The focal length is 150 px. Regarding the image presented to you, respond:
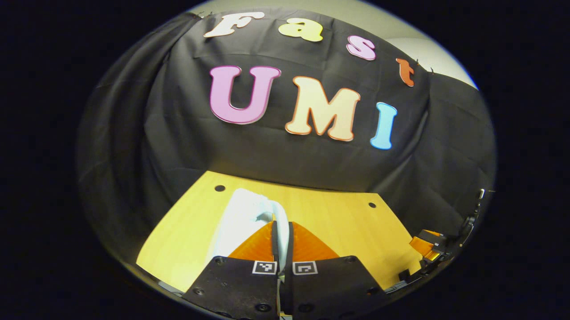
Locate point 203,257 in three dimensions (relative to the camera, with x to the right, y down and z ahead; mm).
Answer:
(-238, 315, 283)

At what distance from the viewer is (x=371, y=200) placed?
2.329ft

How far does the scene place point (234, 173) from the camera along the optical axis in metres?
0.746

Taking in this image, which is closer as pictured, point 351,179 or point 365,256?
point 365,256

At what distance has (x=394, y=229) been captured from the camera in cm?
46.9

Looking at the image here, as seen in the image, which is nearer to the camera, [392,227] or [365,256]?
[365,256]

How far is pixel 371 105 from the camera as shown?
22.20 inches

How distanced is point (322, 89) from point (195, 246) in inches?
32.54

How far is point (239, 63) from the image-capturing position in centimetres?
45.1

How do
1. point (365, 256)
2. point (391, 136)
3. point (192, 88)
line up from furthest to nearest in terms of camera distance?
1. point (391, 136)
2. point (192, 88)
3. point (365, 256)

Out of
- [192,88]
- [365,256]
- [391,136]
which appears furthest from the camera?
[391,136]

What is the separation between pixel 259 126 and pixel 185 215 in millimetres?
523

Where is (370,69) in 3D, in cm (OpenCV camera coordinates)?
(44.5, -55.3, 47.7)

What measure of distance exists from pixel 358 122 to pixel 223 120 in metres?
0.636

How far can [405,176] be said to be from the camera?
25.78 inches

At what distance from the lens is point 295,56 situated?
457 mm

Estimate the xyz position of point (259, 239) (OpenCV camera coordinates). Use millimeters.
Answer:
(-20, 70, 99)

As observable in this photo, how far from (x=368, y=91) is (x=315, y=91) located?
290 mm

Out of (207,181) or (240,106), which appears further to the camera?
(207,181)

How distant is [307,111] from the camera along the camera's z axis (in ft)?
1.865

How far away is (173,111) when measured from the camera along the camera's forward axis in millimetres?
536

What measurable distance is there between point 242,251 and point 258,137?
59.1cm

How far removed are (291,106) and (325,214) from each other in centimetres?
55.2
